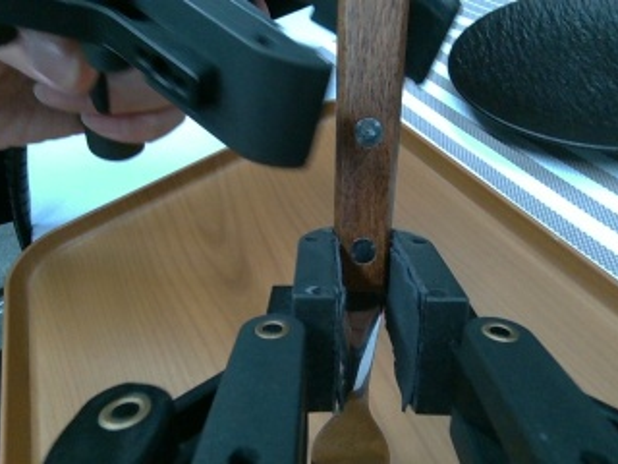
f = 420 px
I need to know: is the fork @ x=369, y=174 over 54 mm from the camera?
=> yes
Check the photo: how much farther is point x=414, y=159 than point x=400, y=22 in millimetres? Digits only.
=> 192
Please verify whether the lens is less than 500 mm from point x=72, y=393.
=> yes
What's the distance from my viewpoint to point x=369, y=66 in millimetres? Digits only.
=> 77
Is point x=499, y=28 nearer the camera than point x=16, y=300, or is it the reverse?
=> point x=16, y=300
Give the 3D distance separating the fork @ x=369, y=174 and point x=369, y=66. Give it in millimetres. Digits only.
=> 20
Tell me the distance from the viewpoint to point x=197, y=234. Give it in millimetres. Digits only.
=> 265
